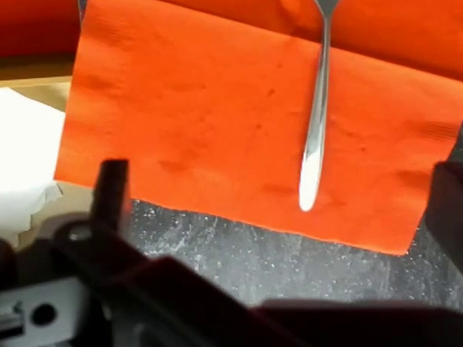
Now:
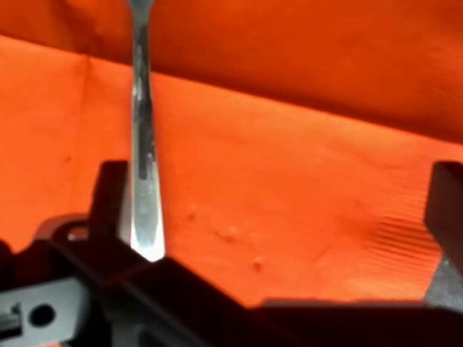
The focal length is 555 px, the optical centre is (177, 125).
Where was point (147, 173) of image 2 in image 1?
[316, 99]
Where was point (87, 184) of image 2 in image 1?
[278, 106]
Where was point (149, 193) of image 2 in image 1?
[315, 110]
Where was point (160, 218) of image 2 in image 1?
[319, 123]
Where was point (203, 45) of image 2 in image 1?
[352, 32]
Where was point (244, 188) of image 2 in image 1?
[363, 108]
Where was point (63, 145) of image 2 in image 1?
[269, 84]
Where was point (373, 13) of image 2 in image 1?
[437, 19]
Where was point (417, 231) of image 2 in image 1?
[446, 129]
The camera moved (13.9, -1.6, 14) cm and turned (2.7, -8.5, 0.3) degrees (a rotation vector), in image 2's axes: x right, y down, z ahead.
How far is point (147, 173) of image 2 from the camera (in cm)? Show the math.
In image 1: (316, 99)
Lens distortion: small
Corrected for the turn = (316, 99) rotated by (-2.7, 8.5, -0.3) degrees = (407, 124)
Parallax in x = 407 - 147 = 260 px
Pixels from centre = 407 - 177 = 230 px
Depth = (focal length · move right - pixels from centre · move ahead) / parallax = (555 · 13.9 - 230 · 14) / 260 = (7714.5 - 3220) / 260 = 4494.5 / 260 = 17.3 cm
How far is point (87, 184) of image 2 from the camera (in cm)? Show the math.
In image 1: (278, 106)
Lens distortion: small
Corrected for the turn = (278, 106) rotated by (-2.7, 8.5, -0.3) degrees = (366, 131)
Parallax in x = 366 - 87 = 279 px
Pixels from centre = 366 - 177 = 189 px
Depth = (focal length · move right - pixels from centre · move ahead) / parallax = (555 · 13.9 - 189 · 14) / 279 = (7714.5 - 2646) / 279 = 5068.5 / 279 = 18.2 cm
